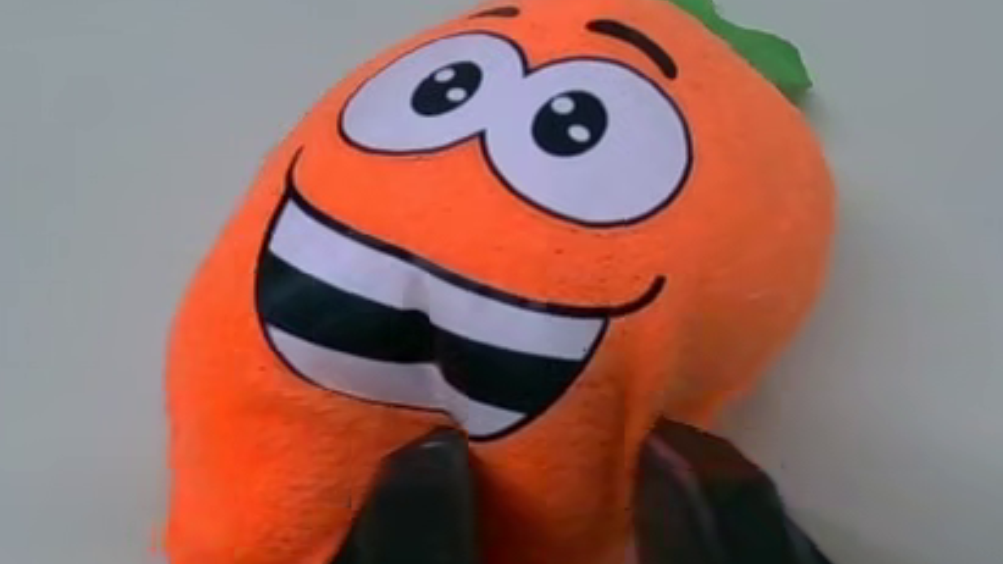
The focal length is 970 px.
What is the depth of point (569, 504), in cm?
9.7
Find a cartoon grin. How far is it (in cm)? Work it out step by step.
Position in the image: (367, 321)
Edge pixels: (257, 273), (587, 363)
Apparent size = √((587 − 257)² + (363 − 273)²) = 342 px
Actual size ≈ 3.6 cm
Distance = focal length × actual size / apparent size = 970 × 3.6 / 342 = 10.2 cm
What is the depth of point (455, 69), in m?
0.11
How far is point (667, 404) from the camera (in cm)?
10.1
